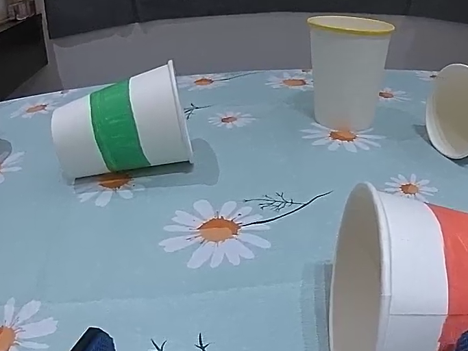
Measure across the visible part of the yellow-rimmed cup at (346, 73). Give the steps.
True size ~ 6.0 cm
Edges: (311, 65), (382, 81)
Size in pixels = sqrt((382 - 311)**2 + (81 - 65)**2) = 73 px
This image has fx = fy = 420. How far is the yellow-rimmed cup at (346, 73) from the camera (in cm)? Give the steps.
Depth = focal length * true size / size in pixels = 420 * 6.0 / 73 = 34.5 cm
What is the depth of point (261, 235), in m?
0.23
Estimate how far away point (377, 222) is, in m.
0.12
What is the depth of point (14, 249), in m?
0.21
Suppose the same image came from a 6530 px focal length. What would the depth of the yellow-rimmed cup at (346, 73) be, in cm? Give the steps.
Depth = focal length * true size / size in pixels = 6530 * 6.0 / 73 = 536.7 cm
